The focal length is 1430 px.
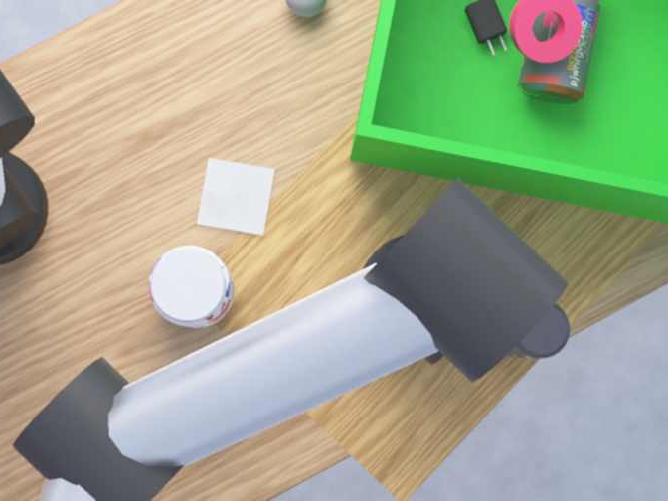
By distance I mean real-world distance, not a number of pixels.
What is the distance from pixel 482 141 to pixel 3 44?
3.855 feet

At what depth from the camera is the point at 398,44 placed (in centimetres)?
143.3

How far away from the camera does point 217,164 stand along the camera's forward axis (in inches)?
55.92

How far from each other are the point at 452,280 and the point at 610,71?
1.991 ft

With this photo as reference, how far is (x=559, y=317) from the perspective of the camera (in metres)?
1.286

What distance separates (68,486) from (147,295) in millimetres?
411

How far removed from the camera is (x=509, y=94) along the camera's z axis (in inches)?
56.40

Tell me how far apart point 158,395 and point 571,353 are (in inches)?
56.38

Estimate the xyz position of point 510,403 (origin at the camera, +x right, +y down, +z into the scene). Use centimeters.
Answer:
(28.9, 25.0, 233.0)

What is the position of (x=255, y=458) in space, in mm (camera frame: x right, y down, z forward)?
(-77, 205, 1404)

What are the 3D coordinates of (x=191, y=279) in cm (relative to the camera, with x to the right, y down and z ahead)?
(-12.9, 2.6, 129.1)

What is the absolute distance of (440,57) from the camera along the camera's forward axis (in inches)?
56.44

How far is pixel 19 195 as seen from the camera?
4.288 feet

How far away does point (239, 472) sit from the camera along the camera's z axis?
1402 millimetres

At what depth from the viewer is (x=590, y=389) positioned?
2.335m

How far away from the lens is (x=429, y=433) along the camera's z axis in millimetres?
1409

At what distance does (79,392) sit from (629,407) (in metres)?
1.483
